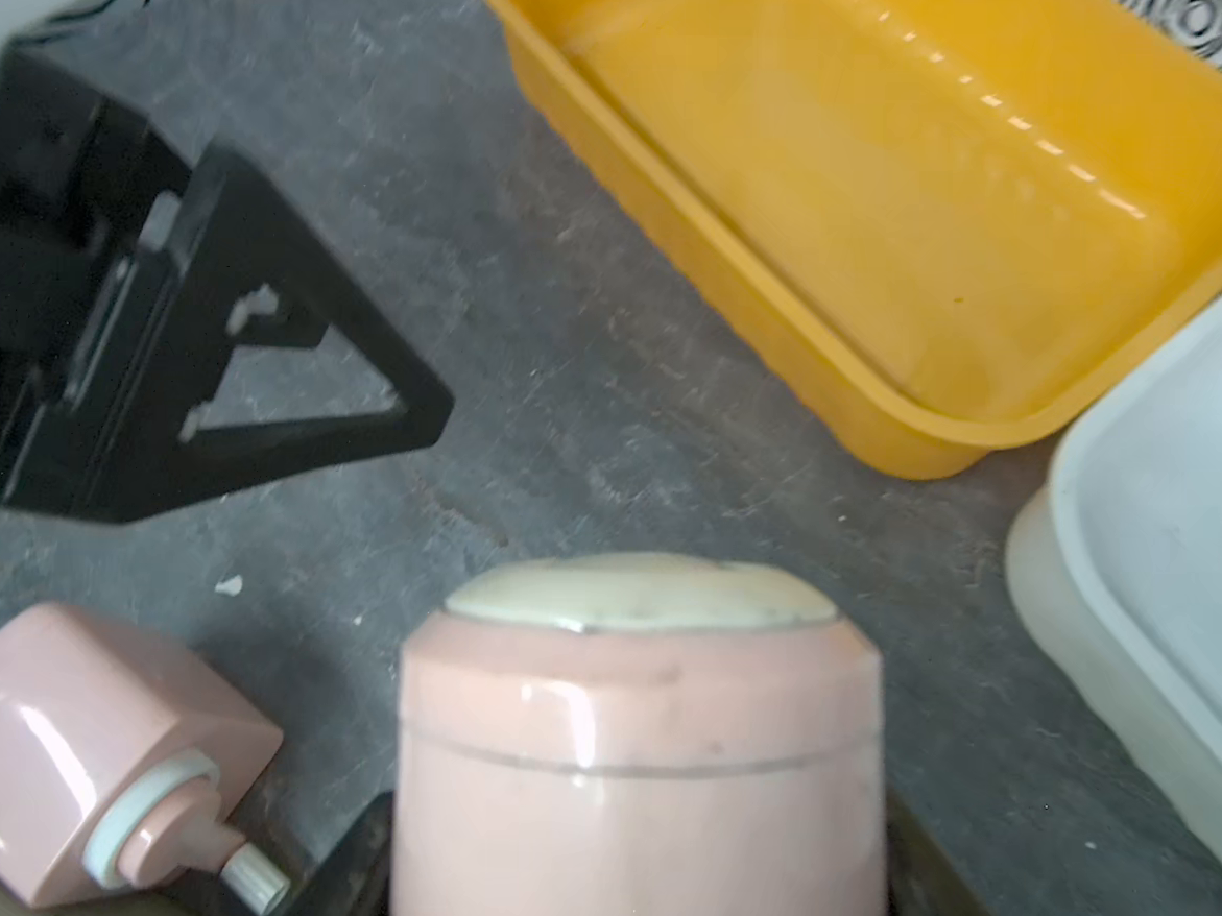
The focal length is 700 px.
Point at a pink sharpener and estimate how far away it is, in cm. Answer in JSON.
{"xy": [638, 778], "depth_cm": 6.2}
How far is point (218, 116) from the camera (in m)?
0.403
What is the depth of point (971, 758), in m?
0.263
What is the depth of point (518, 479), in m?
0.310
